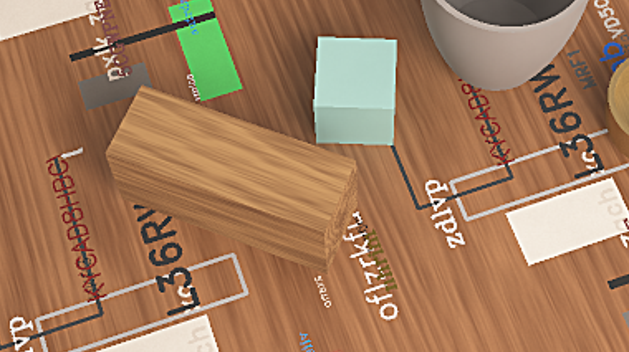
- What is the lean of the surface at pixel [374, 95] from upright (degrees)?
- 90 deg
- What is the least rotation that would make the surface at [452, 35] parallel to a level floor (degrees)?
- 85 deg
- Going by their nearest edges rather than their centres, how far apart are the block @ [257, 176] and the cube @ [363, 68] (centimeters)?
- 1.9 cm
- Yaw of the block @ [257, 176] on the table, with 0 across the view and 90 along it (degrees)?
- 22 deg
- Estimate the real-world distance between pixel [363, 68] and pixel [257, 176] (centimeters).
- 6.3 cm
